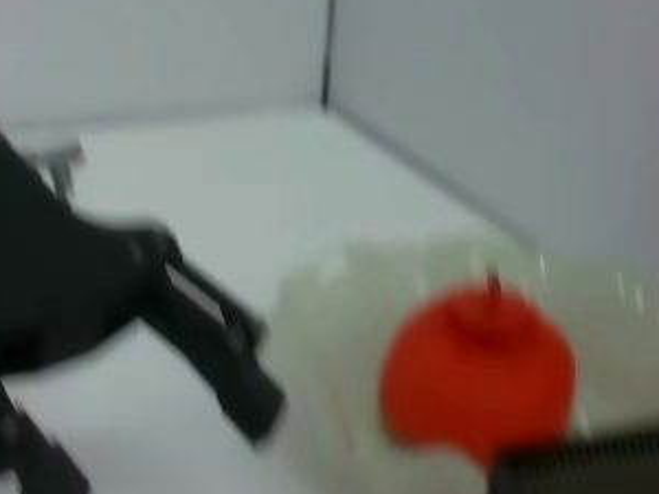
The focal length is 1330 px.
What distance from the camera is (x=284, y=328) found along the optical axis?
0.591 meters

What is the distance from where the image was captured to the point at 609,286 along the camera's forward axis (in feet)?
2.168

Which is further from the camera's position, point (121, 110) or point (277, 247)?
point (121, 110)

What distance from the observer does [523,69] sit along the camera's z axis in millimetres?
794

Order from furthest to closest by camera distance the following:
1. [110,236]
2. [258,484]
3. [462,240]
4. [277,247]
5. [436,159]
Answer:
[436,159] → [277,247] → [462,240] → [258,484] → [110,236]

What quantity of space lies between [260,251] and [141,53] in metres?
0.238

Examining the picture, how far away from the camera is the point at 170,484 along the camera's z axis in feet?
1.863

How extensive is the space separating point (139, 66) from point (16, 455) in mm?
615

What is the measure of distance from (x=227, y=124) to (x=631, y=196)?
355mm

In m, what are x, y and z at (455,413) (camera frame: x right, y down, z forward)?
(0.053, 0.071, 0.571)

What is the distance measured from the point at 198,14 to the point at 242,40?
0.042 metres

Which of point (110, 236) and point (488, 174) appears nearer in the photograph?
point (110, 236)

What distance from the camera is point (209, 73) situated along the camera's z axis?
980 mm

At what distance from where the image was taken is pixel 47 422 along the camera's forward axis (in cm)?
60.3

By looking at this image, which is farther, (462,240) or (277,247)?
(277,247)

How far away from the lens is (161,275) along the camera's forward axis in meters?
0.416

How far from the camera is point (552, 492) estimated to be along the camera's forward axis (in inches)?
16.78

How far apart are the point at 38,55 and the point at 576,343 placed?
452 mm

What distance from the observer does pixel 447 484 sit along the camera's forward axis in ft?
1.701

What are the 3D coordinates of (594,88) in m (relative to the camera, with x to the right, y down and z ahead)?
(0.146, -0.088, 0.740)

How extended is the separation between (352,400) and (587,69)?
250 mm

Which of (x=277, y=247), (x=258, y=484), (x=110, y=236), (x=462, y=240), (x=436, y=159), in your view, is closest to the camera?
(x=110, y=236)

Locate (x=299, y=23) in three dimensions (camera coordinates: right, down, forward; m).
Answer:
(-0.022, -0.169, 0.994)
